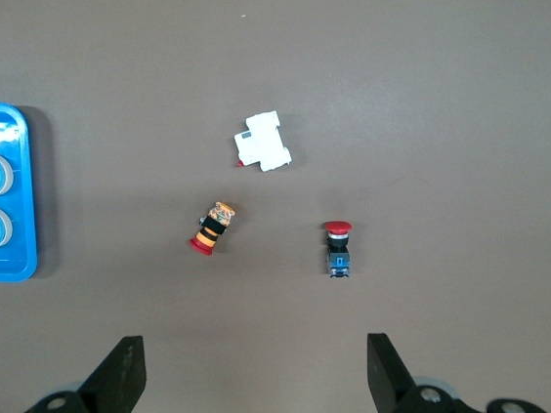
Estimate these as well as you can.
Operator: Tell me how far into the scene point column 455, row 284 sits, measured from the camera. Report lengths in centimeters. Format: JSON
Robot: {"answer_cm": 58.3}
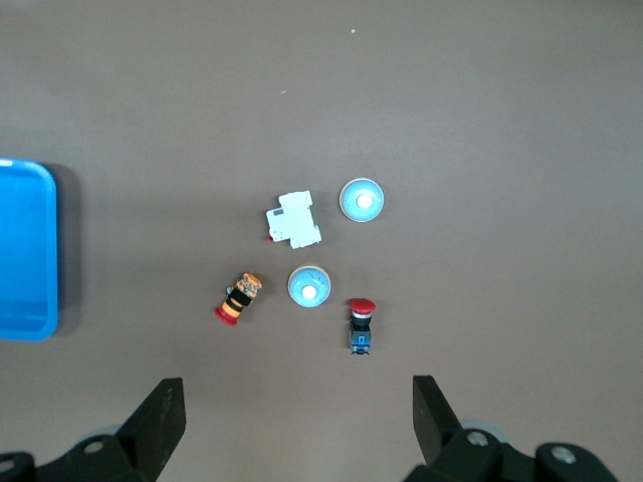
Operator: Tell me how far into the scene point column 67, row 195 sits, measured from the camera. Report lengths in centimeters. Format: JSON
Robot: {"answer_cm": 56.8}
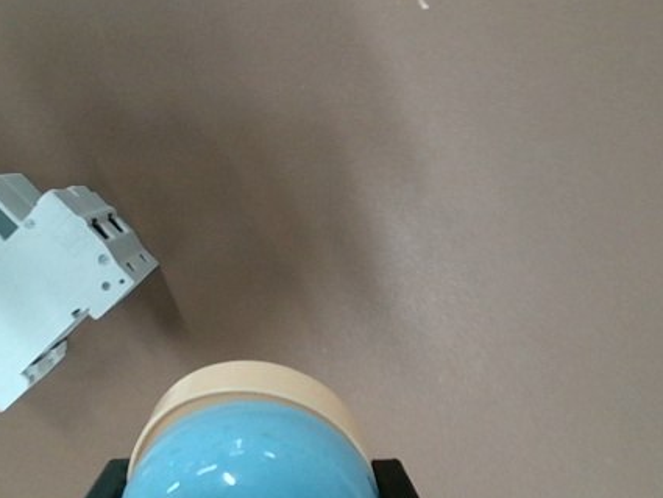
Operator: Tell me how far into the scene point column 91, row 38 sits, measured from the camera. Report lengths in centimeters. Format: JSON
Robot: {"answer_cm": 22.6}
